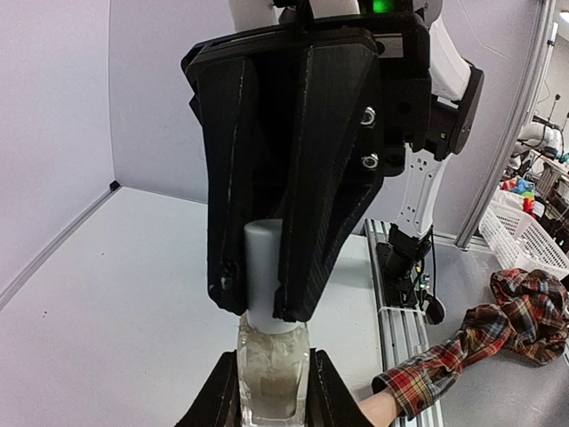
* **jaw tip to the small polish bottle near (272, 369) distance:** 1.8 cm.
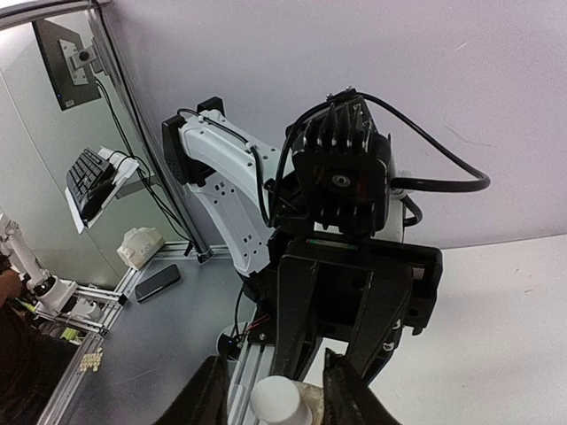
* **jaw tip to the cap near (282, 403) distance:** 1.6 cm.
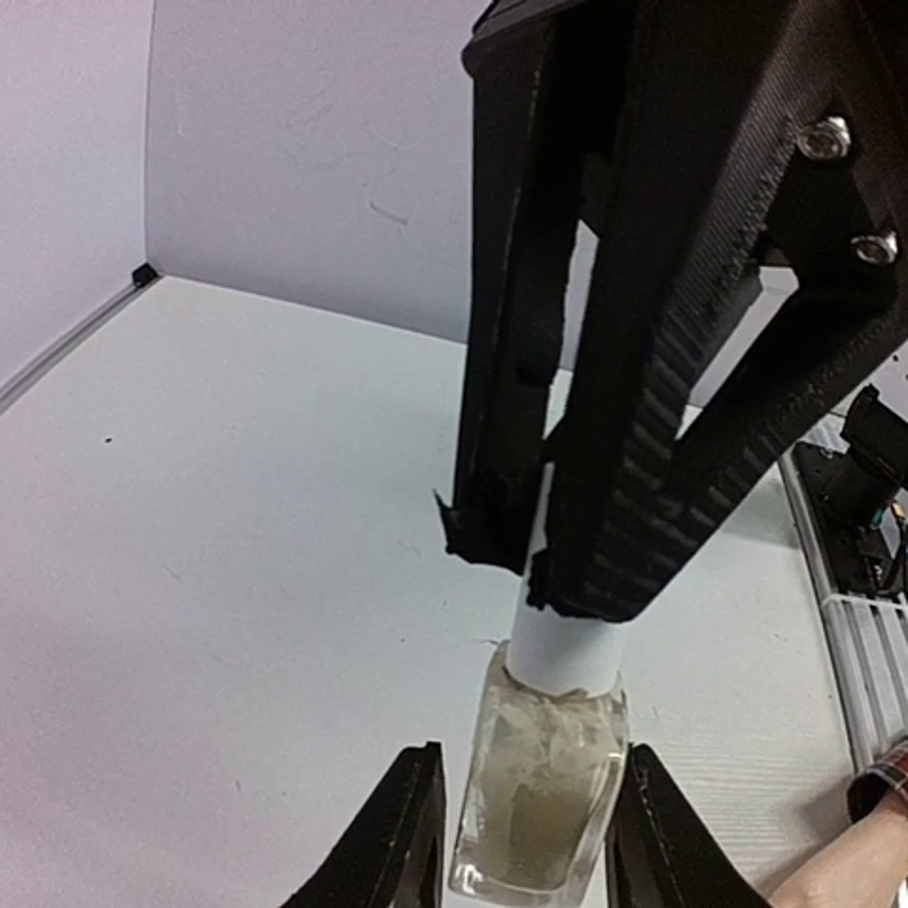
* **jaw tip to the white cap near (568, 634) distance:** 3.1 cm.
